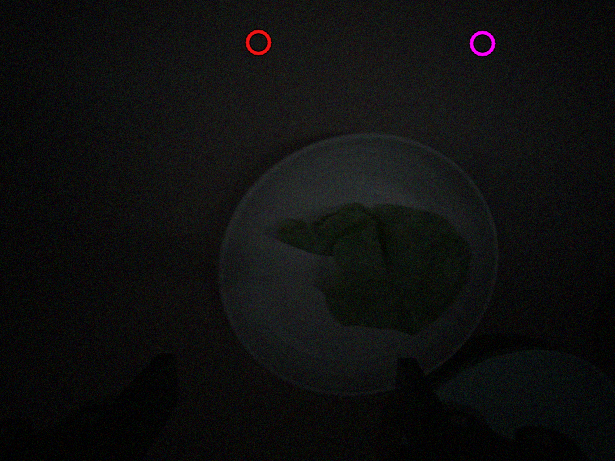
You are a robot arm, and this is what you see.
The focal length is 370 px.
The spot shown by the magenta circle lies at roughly 24.8 cm from the camera.
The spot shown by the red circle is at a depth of 23.8 cm.
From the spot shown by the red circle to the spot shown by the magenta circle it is 14.9 cm.
